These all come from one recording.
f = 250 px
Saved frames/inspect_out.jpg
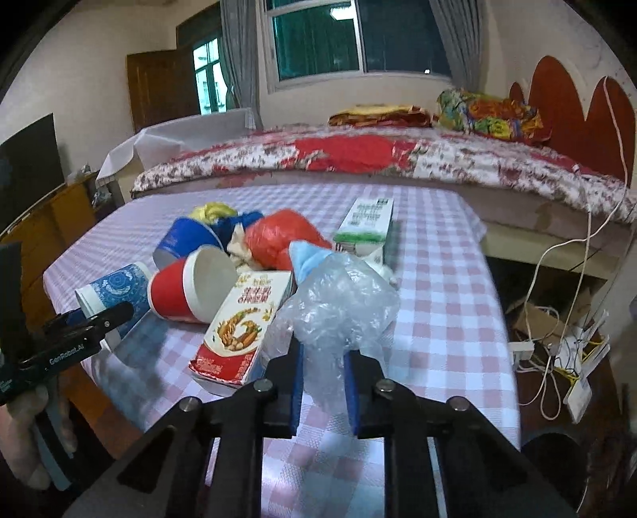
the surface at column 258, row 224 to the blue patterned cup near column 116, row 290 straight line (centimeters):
16
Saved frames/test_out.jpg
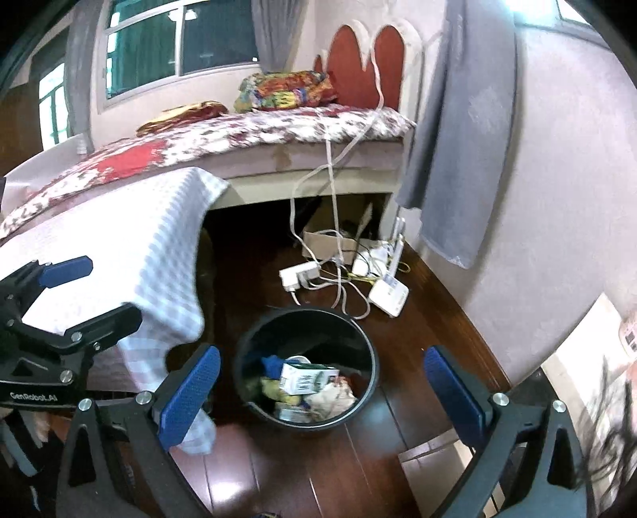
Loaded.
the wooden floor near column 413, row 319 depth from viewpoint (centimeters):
75
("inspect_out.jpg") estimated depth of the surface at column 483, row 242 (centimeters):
51
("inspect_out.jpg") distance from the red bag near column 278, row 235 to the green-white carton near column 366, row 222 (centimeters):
10
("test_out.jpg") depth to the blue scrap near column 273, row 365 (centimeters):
47
